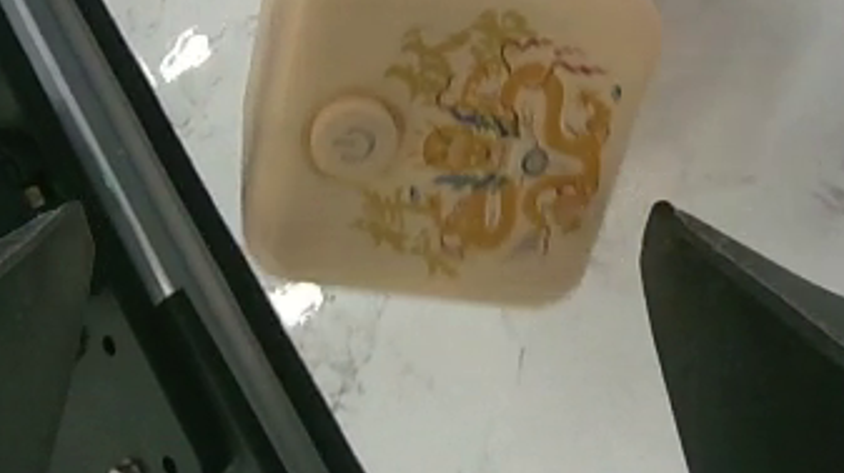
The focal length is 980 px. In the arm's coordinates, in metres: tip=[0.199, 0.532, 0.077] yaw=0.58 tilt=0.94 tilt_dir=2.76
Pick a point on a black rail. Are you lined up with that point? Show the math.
Black rail: pixel (296, 466)
Spot straight below the gripper: (363, 233)
Gap right in the picture ≈ -0.086 m
Gap up in the picture ≈ -0.100 m
Picture right, in the arm's axes = (cos(yaw), sin(yaw)) = (cos(0.58), sin(0.58)) = (0.836, 0.548)
Picture up, in the arm's axes = (-sin(yaw), cos(yaw)) = (-0.548, 0.836)
Move = gap right × picture right + gap up × picture up = -0.086 × (0.836, 0.548) + (-0.100) × (-0.548, 0.836) = (-0.017, -0.131) m
Goal = tip + move = (0.199, 0.532) + (-0.017, -0.131) = (0.182, 0.401) m
Length of the move = √((-0.017)² + (-0.131)²) = 0.132 m
Lined up (within 0.02 m)? 0.132 ≥ 0.02, so no
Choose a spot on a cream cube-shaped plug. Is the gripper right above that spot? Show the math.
Cream cube-shaped plug: pixel (444, 93)
Spot straight below the gripper: (363, 233)
Gap right in the picture ≈ 0.012 m
Gap up in the picture ≈ 0.022 m
Picture right, in the arm's axes = (cos(yaw), sin(yaw)) = (cos(0.58), sin(0.58)) = (0.836, 0.548)
Picture up, in the arm's axes = (-sin(yaw), cos(yaw)) = (-0.548, 0.836)
Move = gap right × picture right + gap up × picture up = 0.012 × (0.836, 0.548) + 0.022 × (-0.548, 0.836) = (-0.002, 0.025) m
Goal = tip + move = (0.199, 0.532) + (-0.002, 0.025) = (0.197, 0.557) m
Length of the move = √((-0.002)² + 0.025²) = 0.025 m
Lined up (within 0.02 m)? 0.025 ≥ 0.02, so no
